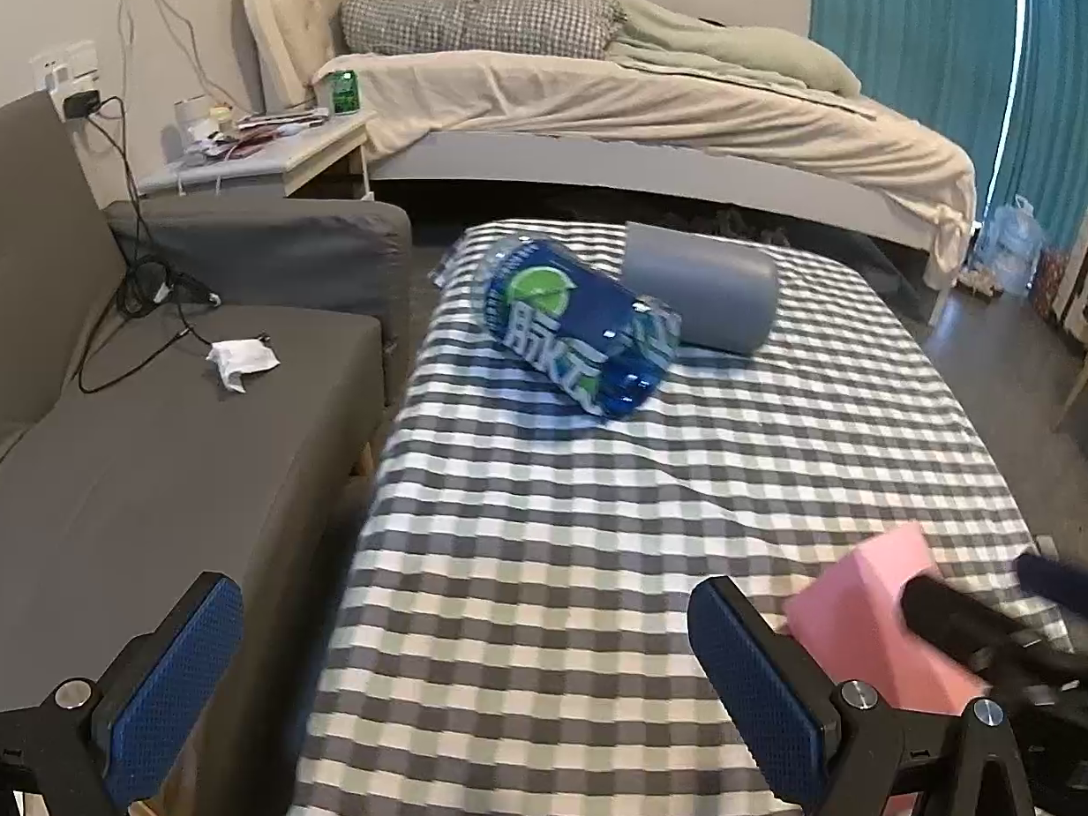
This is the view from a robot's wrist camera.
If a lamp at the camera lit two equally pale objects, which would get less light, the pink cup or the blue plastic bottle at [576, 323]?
The blue plastic bottle
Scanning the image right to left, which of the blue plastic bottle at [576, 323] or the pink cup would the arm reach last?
The blue plastic bottle
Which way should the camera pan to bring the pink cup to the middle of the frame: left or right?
Right
